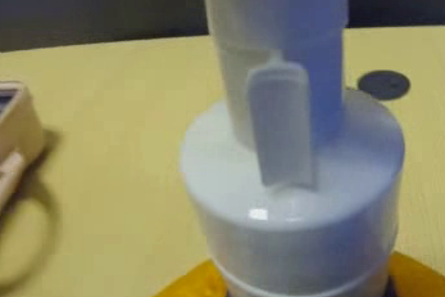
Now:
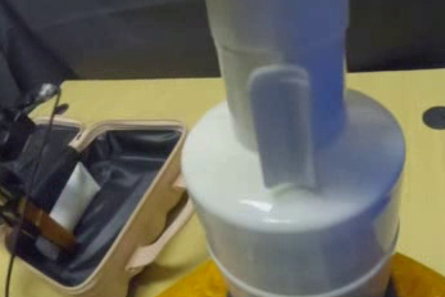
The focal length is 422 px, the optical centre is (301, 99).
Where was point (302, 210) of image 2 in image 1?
moved
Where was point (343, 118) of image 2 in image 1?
on the gripper
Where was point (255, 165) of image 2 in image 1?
on the gripper
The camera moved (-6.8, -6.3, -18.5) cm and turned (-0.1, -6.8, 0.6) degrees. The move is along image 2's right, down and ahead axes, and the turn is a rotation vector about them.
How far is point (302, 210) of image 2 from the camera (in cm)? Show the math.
Match in image 1: it moved, so can't triangulate
Estimated depth ~ 7.1 cm
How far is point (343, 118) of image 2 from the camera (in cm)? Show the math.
Match in image 1: it moves with the camera, so can't triangulate
Estimated depth ~ 8.1 cm
